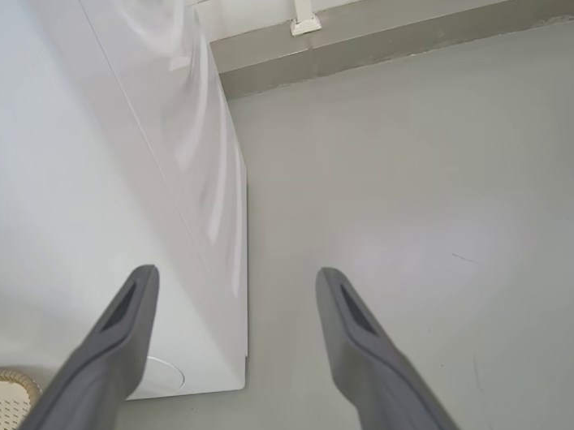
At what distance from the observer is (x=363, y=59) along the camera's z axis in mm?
961

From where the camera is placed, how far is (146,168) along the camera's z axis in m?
0.263

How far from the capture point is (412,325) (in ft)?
1.556

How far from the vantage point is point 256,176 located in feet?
2.431

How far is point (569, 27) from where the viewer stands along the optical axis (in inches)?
35.47

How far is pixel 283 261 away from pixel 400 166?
0.835 ft

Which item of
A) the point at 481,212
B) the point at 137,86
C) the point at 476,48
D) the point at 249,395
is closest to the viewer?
the point at 137,86

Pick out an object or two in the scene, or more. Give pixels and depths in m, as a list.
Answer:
- washing machine [70, 123]: 0.203 m

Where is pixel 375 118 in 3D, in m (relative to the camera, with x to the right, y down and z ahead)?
(0.167, -0.185, 0.806)

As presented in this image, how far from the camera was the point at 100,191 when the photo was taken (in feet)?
0.769

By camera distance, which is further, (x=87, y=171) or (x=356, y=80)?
(x=356, y=80)

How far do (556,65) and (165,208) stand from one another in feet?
2.709

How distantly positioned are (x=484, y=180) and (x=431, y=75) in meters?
0.351

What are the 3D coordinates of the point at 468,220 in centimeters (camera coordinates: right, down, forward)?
(23.5, 0.7, 57.1)

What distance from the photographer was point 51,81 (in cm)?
18.7

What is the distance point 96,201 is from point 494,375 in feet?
1.306

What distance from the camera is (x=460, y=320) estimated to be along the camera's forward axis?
469 millimetres

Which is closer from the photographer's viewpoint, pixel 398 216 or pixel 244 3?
pixel 398 216
